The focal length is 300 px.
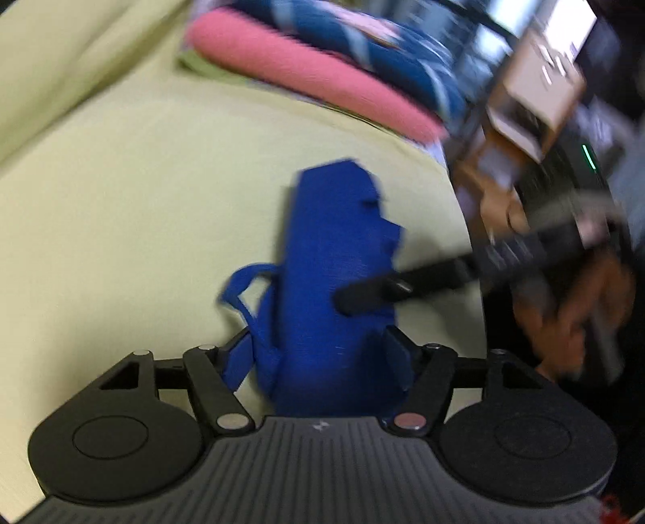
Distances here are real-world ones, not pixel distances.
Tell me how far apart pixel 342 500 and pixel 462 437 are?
0.098 feet

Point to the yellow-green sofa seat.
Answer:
[141, 210]

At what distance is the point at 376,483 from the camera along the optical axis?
4.4cm

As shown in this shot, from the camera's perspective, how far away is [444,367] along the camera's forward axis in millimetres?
87

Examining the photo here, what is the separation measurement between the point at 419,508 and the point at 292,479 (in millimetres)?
23

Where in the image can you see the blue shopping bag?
(334, 258)

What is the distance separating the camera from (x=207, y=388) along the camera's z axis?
76 mm

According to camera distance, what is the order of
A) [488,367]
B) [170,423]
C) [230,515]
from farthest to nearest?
[488,367] → [170,423] → [230,515]

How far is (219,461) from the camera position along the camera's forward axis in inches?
1.90

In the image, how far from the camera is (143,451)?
4.6 cm

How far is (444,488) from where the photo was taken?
0.133 feet

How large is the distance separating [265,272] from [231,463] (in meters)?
0.156

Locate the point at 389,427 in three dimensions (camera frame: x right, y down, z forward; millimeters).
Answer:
(15, 37, 63)

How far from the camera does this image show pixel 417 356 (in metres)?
0.105

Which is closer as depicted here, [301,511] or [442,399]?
[301,511]

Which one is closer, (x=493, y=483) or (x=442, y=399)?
(x=493, y=483)

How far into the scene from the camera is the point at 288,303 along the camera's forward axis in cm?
16.7

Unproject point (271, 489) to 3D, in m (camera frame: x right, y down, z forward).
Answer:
(-0.010, 0.039, 0.042)

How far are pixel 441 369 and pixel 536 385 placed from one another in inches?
1.27
